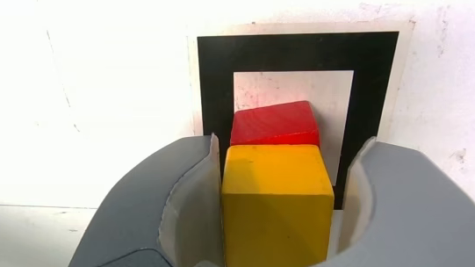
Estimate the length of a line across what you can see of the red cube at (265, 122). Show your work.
Physical size ≈ 4.1 cm
Opposite edges: (233, 122), (317, 123)
Size in the image = √((317 - 233)² + (123 - 122)²) = 84 px
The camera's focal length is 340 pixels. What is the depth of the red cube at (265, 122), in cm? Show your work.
Depth = focal length × physical size / size in the image = 340 × 4.1 / 84 = 16.6 cm
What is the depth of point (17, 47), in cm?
18.5
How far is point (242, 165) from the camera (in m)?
0.14
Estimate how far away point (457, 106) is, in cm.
17.7
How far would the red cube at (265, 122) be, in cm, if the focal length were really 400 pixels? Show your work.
Depth = focal length × physical size / size in the image = 400 × 4.1 / 84 = 19.5 cm
